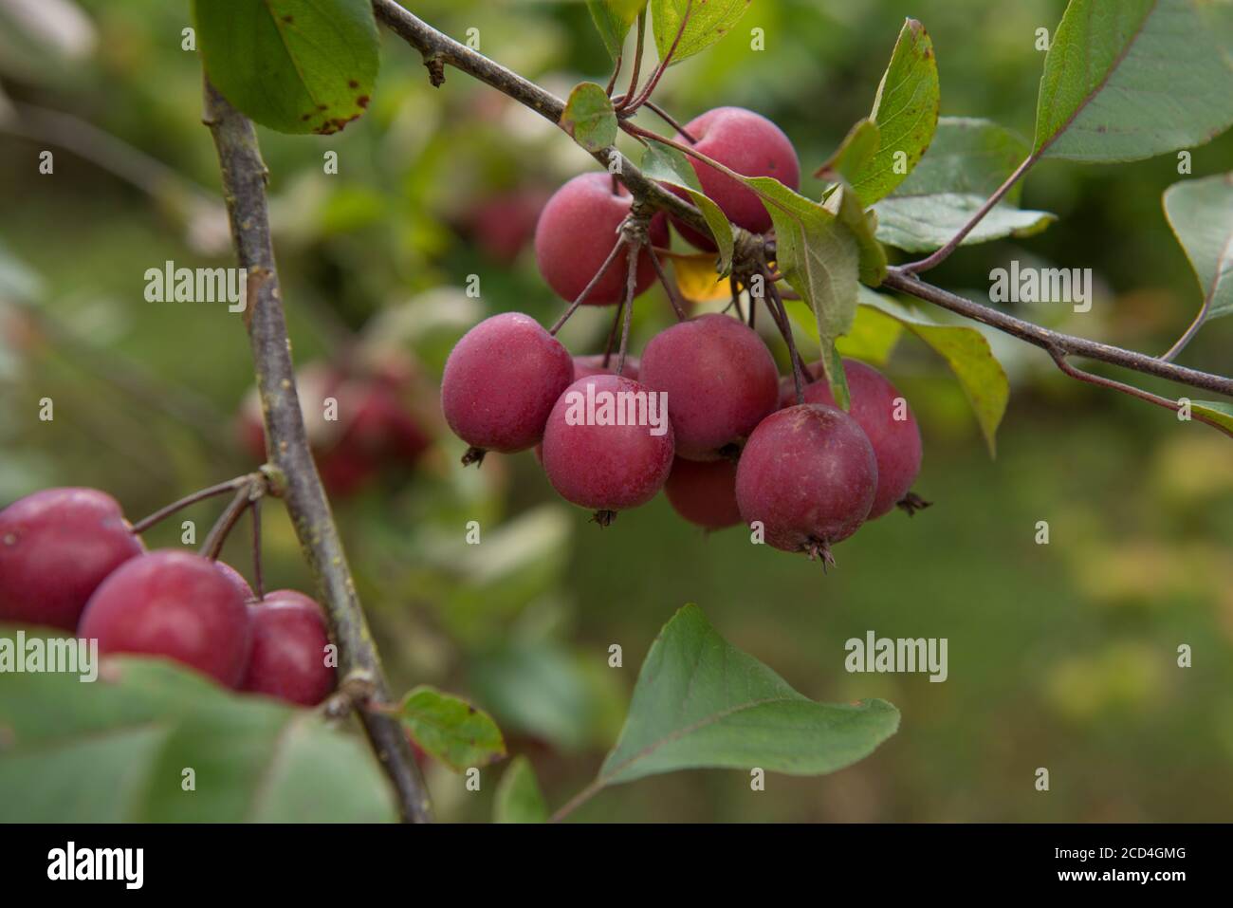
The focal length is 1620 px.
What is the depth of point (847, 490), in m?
0.29
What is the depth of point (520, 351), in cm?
30.4
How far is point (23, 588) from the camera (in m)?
0.28
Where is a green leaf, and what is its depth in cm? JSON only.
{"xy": [732, 714], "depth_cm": 30.2}
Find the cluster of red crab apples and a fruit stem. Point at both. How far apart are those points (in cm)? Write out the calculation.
Cluster of red crab apples: pixel (682, 381), depth ≈ 30.4 cm
Fruit stem: pixel (189, 501), depth ≈ 30.0 cm
Difference across the image ≈ 9.4 cm
Depth difference = 30.4 - 30.0 = 0.4 cm
Total distance = √(difference across the image² + depth difference²) = √(9.4² + 0.4²) = 9.4 cm
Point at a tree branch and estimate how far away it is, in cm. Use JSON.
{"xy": [296, 451], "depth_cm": 31.2}
